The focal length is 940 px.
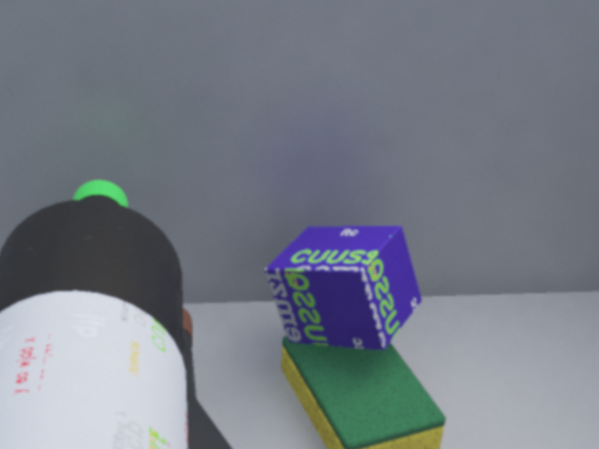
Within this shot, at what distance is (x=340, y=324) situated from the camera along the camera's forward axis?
1.654ft

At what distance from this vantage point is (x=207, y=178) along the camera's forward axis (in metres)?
0.55

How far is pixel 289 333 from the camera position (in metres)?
0.53

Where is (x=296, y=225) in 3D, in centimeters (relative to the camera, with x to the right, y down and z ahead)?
(-0.2, 0.0, 57.2)

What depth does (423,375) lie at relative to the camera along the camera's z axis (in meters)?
0.56

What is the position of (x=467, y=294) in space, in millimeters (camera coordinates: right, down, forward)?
(109, 45, 619)

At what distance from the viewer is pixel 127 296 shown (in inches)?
14.26

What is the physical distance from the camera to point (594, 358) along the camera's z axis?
57.5 cm

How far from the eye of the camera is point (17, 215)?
21.44 inches

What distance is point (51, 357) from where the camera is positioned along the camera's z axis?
0.32 m

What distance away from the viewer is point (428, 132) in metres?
0.55
